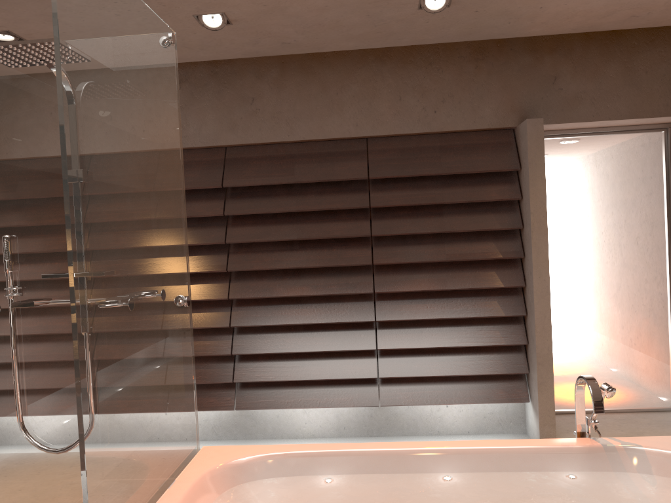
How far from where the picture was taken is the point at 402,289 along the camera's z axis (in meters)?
3.83

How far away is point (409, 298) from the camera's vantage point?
153 inches

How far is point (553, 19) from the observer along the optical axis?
3284 millimetres

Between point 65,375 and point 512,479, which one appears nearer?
point 512,479

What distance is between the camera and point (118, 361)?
172 cm

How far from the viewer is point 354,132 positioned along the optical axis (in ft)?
12.8

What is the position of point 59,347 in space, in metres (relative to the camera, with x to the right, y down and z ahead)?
(-1.15, 0.40, 2.43)

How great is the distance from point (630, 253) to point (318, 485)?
2.97 m

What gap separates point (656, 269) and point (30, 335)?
12.7 ft

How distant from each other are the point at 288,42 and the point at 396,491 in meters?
2.54

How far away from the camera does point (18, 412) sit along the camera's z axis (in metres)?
2.42

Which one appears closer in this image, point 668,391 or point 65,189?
point 65,189

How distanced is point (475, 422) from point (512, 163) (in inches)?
69.6

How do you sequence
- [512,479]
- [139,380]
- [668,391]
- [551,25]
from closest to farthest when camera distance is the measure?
1. [139,380]
2. [512,479]
3. [551,25]
4. [668,391]

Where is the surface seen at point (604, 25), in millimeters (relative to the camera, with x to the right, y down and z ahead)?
(1580, -1330, 3414)

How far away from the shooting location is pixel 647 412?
405cm

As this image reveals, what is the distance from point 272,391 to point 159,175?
224 cm

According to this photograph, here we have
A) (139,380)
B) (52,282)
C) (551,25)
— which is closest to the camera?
(139,380)

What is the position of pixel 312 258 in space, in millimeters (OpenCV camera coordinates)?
(-152, 46, 3895)

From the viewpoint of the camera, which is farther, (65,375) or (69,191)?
(65,375)

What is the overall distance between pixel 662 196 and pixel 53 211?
380 centimetres

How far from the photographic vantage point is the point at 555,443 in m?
2.23

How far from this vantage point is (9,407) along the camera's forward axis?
8.05 ft
